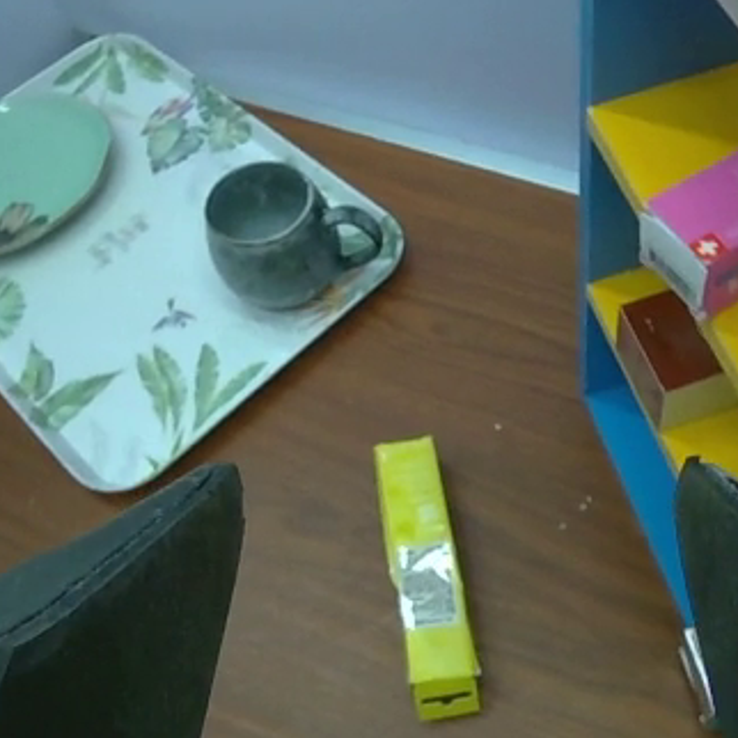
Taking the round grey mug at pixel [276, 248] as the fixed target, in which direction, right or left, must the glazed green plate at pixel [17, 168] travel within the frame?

right

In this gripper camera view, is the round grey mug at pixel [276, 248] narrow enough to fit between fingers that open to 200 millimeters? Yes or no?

Yes.

